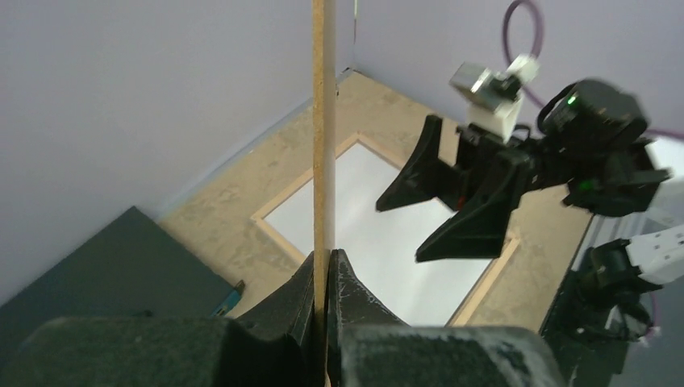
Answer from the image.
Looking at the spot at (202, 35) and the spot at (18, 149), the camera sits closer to the spot at (18, 149).
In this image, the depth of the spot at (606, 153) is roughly 32.4 cm.
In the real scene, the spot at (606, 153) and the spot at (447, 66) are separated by 59.1 cm, point to point.
